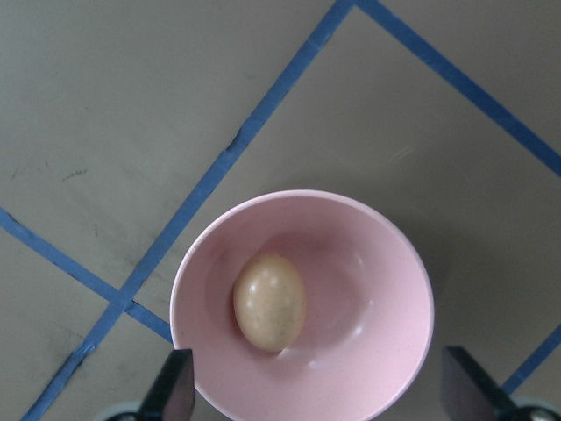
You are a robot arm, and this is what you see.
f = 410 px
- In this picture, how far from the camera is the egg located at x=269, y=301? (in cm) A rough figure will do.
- It's 24 centimetres away.
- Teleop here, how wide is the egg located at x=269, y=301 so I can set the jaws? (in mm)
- That'd be about 44 millimetres.
